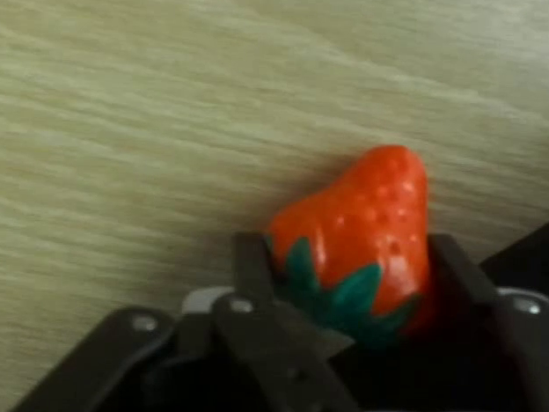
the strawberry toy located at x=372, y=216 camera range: 15 cm
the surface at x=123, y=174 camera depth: 17 cm
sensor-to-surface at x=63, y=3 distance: 16 cm
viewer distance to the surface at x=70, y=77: 17 cm
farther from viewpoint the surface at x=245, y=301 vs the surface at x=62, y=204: the surface at x=62, y=204
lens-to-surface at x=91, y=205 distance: 18 cm
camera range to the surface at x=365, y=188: 15 cm
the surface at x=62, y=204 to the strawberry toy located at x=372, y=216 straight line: 9 cm
